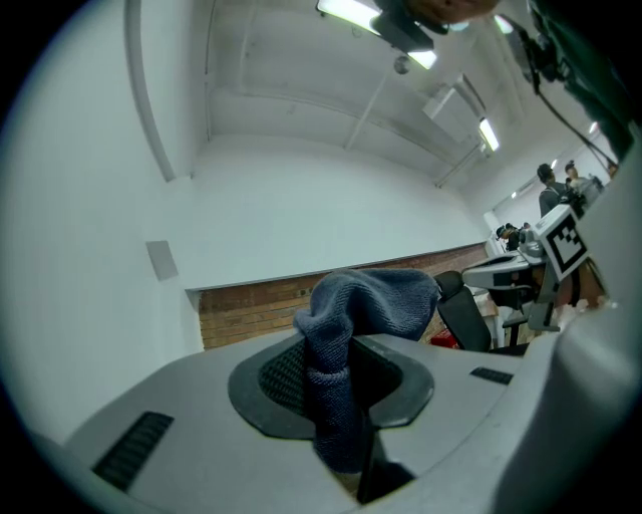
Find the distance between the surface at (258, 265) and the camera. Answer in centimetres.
Approx. 91.3 cm

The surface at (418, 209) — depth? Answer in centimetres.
Approx. 187.2 cm

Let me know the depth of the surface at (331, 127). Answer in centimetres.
Approx. 163.9 cm

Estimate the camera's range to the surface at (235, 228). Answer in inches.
Approx. 37.6 in

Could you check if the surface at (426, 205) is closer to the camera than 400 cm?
Yes

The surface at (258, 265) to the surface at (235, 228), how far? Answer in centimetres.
Approx. 32.5 cm

